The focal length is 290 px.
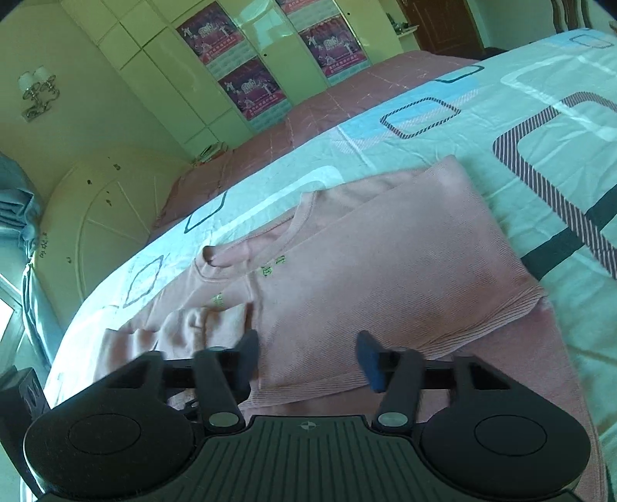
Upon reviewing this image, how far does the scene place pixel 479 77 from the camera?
353mm

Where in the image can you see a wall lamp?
[37,93]

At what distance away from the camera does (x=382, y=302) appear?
0.215 m

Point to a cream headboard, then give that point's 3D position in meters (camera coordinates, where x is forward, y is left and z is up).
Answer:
(96, 209), at (1.130, 1.060, 0.291)

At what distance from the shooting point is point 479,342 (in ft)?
0.517

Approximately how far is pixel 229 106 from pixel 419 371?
248.8cm

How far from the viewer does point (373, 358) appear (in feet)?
0.327

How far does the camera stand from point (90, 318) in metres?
0.556

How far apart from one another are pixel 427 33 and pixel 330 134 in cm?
276.3

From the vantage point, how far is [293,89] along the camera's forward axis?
201.0 cm

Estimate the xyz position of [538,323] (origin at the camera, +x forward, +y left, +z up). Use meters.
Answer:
(0.139, -0.145, -0.035)

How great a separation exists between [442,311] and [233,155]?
1865 millimetres

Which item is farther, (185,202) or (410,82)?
(185,202)

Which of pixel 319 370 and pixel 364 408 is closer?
pixel 364 408

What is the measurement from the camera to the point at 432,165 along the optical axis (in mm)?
287

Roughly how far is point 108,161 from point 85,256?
66.7 cm

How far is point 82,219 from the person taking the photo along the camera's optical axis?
1026mm

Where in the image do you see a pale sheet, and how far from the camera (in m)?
[444,128], 0.315 m

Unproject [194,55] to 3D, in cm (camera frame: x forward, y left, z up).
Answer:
(167.4, 90.9, 166.3)

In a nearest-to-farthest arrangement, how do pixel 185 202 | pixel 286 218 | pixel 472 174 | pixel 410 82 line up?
pixel 472 174 < pixel 286 218 < pixel 410 82 < pixel 185 202
